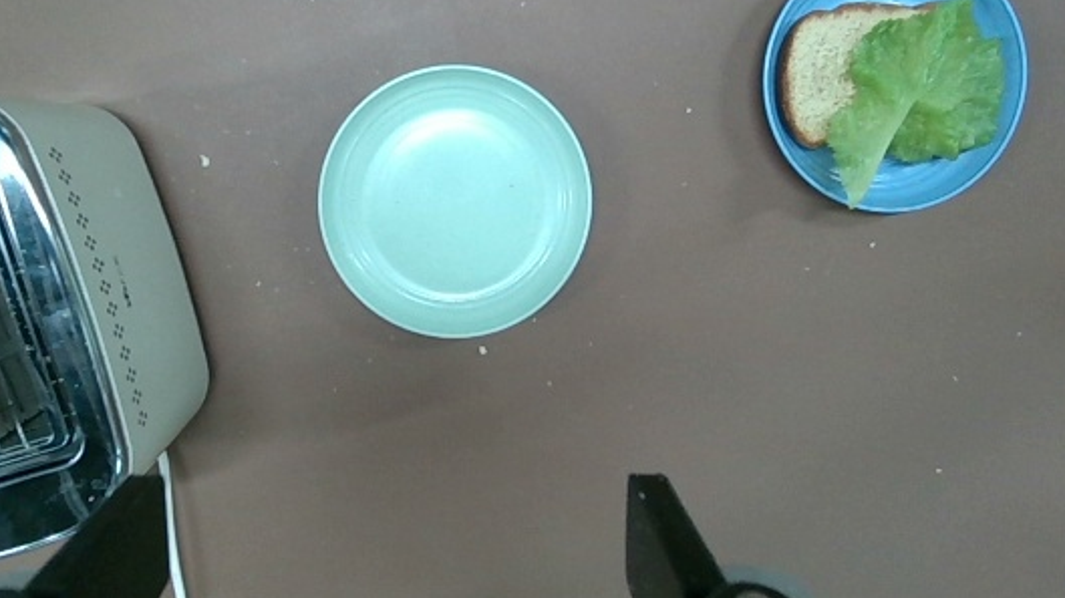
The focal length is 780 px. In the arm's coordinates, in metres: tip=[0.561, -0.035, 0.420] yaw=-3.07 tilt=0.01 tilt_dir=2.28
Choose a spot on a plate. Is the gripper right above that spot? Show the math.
Plate: pixel (453, 192)
Spot straight below the gripper: (431, 223)
Gap right in the image ≈ 0.017 m
Gap up in the image ≈ 0.023 m
Image right, in the arm's axes = (cos(yaw), sin(yaw)) = (cos(-3.07), sin(-3.07)) = (-0.997, -0.072)
Image up, in the arm's axes = (-sin(yaw), cos(yaw)) = (0.072, -0.997)
Move = gap right × image right + gap up × image up = 0.017 × (-0.997, -0.072) + 0.023 × (0.072, -0.997) = (-0.015, -0.024) m
Goal = tip + move = (0.561, -0.035) + (-0.015, -0.024) = (0.546, -0.059) m
Distance to move = √((-0.015)² + (-0.024)²) = 0.028 m
Lined up (within 0.02 m)? 0.028 ≥ 0.02, so no
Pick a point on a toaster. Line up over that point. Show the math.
Toaster: pixel (15, 216)
Spot straight below the gripper: (431, 223)
Gap right in the image ≈ -0.214 m
Gap up in the image ≈ 0.031 m
Image right, in the arm's axes = (cos(yaw), sin(yaw)) = (cos(-3.07), sin(-3.07)) = (-0.997, -0.072)
Image up, in the arm's axes = (-sin(yaw), cos(yaw)) = (0.072, -0.997)
Move = gap right × image right + gap up × image up = -0.214 × (-0.997, -0.072) + 0.031 × (0.072, -0.997) = (0.216, -0.015) m
Goal = tip + move = (0.561, -0.035) + (0.216, -0.015) = (0.777, -0.050) m
Distance to move = √(0.216² + (-0.015)²) = 0.217 m
Lined up before the move (within 0.02 m)? 0.217 ≥ 0.02, so no
